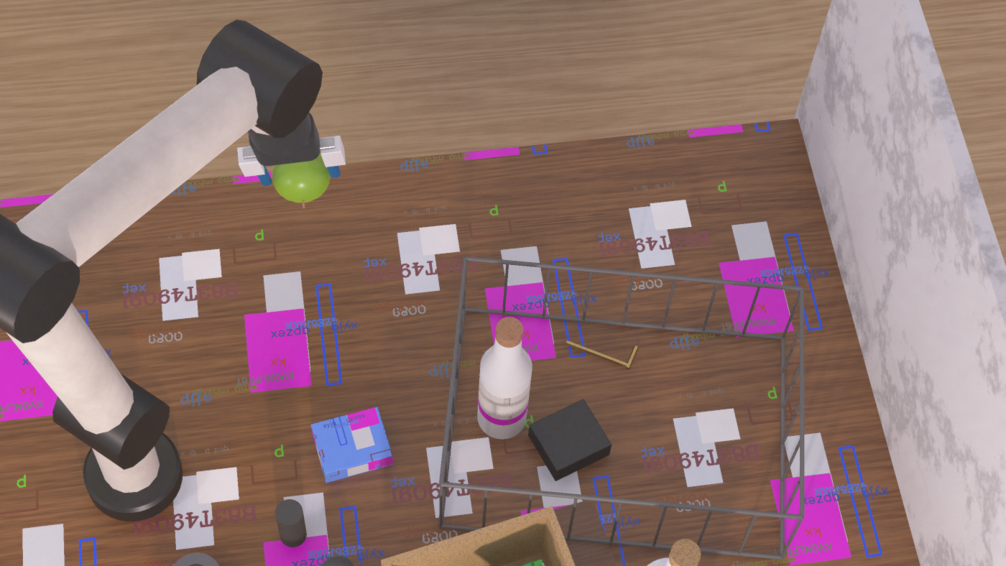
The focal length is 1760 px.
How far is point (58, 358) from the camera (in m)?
1.684
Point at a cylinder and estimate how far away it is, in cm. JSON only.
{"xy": [291, 523], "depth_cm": 199.2}
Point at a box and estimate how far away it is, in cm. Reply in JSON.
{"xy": [569, 439], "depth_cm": 209.7}
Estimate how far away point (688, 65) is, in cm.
336.5
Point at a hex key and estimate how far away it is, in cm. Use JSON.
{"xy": [606, 357], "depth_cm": 218.3}
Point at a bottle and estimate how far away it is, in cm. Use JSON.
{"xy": [504, 382], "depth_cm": 200.2}
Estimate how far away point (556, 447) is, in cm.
209.2
